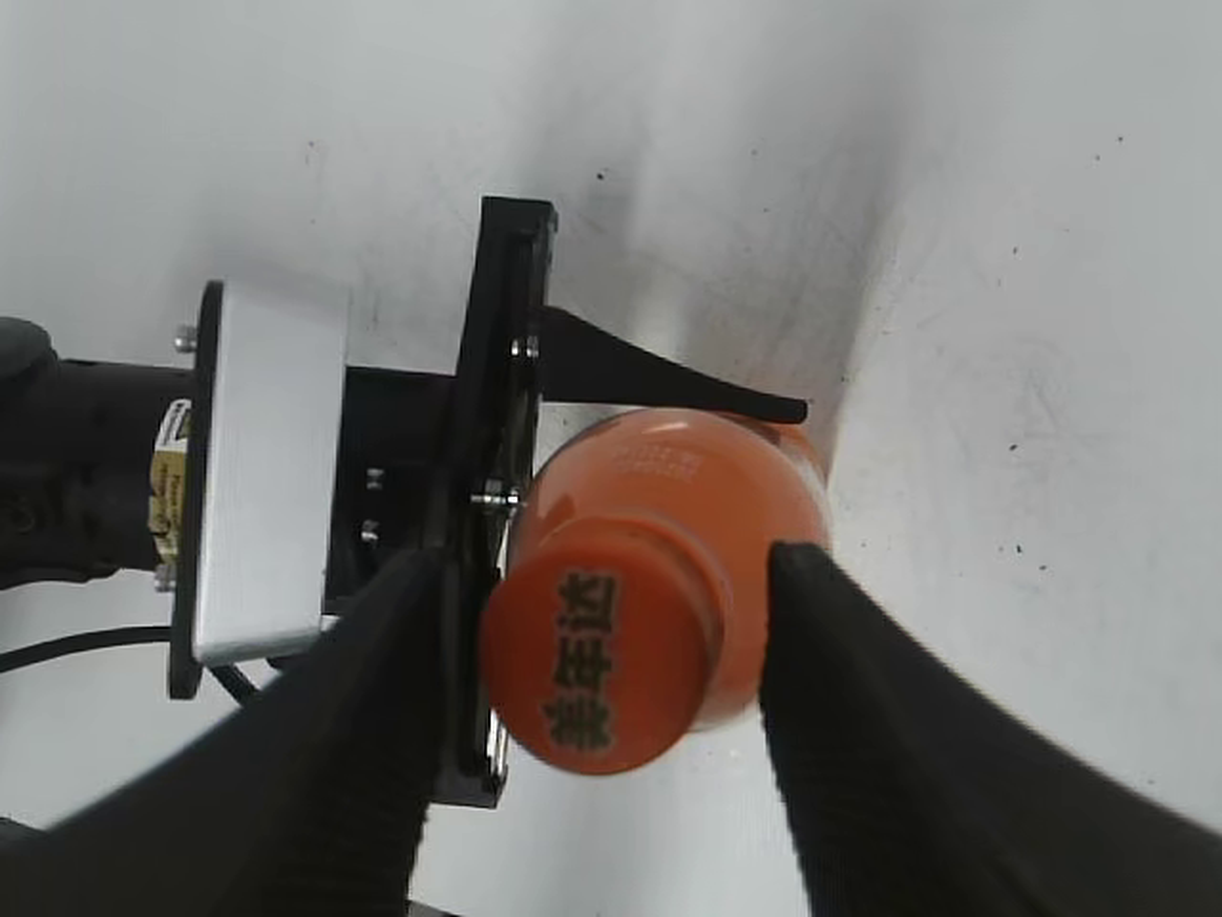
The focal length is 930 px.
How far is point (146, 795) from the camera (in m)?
0.070
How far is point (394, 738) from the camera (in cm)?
9.5
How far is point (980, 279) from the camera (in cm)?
32.6
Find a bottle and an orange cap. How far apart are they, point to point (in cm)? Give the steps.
Bottle: at (625, 619), depth ≈ 11.2 cm
Orange cap: at (596, 644), depth ≈ 11.2 cm
Offset across the image ≈ 0.5 cm
Depth offset = 11.2 - 11.2 = 0.0 cm
Distance = √(offset across the image² + depth offset²) = √(0.5² + 0.0²) = 0.5 cm
